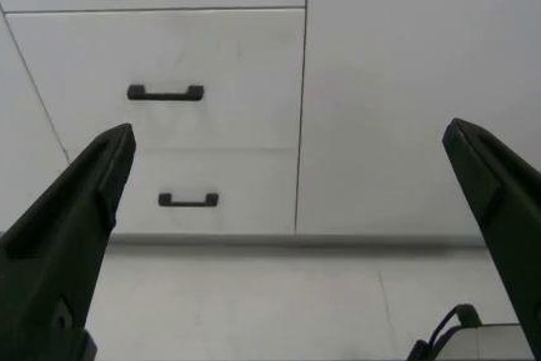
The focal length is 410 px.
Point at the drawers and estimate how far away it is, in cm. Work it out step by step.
Location: (165, 79)
Opposite edges: (38, 85), (300, 80)
Size in the image = √((300 - 38)² + (85 - 80)²) = 262 px
Physical size ≈ 36.3 cm
Depth = focal length × physical size / size in the image = 410 × 36.3 / 262 = 56.8 cm
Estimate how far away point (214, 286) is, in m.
0.797
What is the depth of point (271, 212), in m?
0.725
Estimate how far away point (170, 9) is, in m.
0.498
